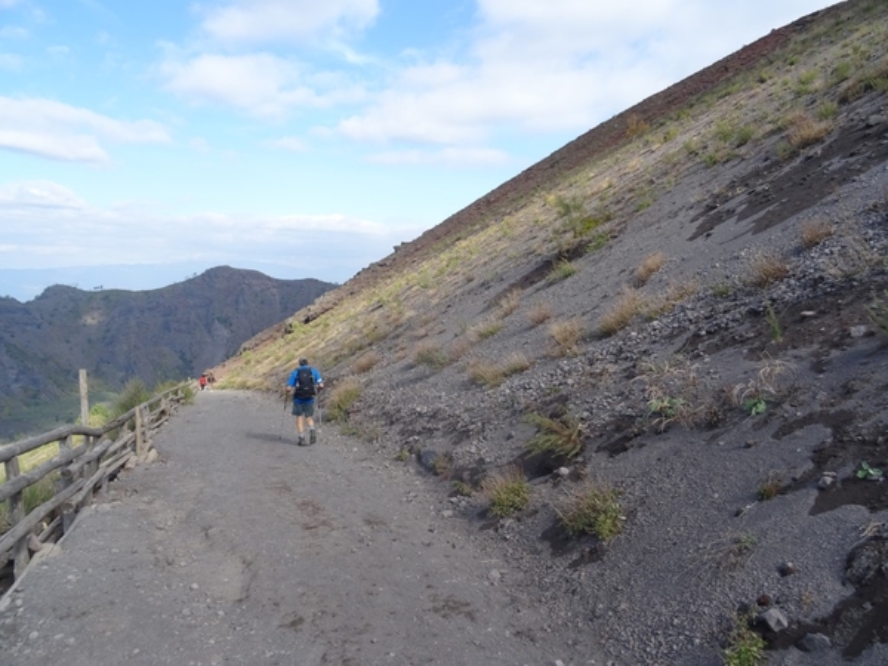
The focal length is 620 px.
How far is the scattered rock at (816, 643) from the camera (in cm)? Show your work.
Edges: (797, 643), (831, 643)
True span ≈ 20.3 cm
Apparent span = 831 − 797 = 34 px
Distance = focal length × true span / apparent span = 620 × 20.3 / 34 = 370.2 cm
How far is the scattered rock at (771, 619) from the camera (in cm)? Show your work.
Edges: (765, 610), (780, 631)
True span ≈ 16.7 cm
Apparent span = √((780 − 765)² + (631 − 610)²) = 26 px
Distance = focal length × true span / apparent span = 620 × 16.7 / 26 = 398.2 cm
